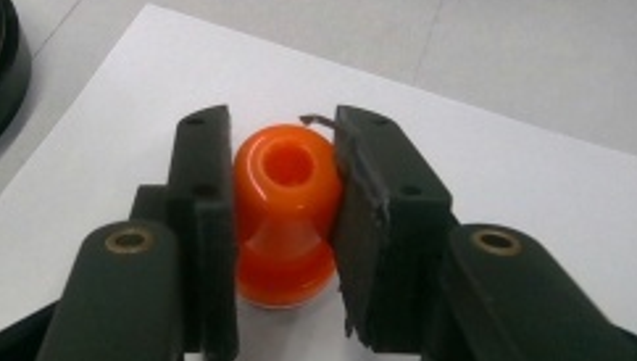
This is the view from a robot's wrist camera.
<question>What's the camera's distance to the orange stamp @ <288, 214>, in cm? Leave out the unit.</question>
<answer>9</answer>
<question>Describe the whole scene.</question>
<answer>Two dark gripper jaws are on either side of a small, glossy orange object with a rounded top and a hollow in it. It stands on a white sheet lying on a light grey surface. Part of a dark, rounded object shows at the upper left edge.</answer>
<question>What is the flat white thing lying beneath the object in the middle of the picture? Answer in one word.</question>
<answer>Paper</answer>
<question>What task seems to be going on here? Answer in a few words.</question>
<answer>Gripping a small object</answer>
